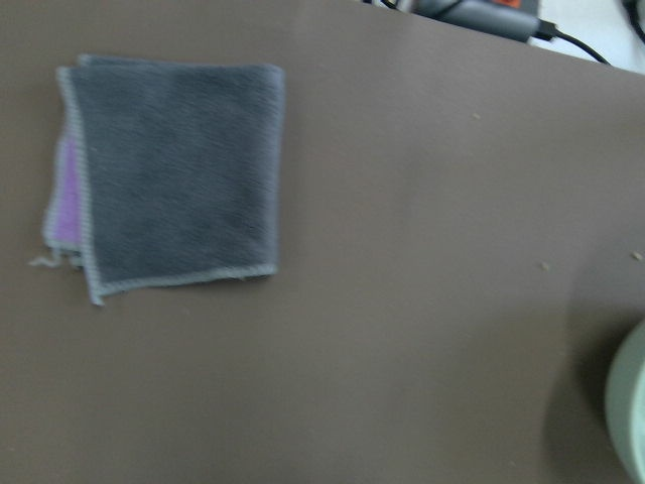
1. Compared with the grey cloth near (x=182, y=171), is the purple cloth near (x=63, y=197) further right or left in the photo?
left
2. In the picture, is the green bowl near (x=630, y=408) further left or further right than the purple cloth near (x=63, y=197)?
right
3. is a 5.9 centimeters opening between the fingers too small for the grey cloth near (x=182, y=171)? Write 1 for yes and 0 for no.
1
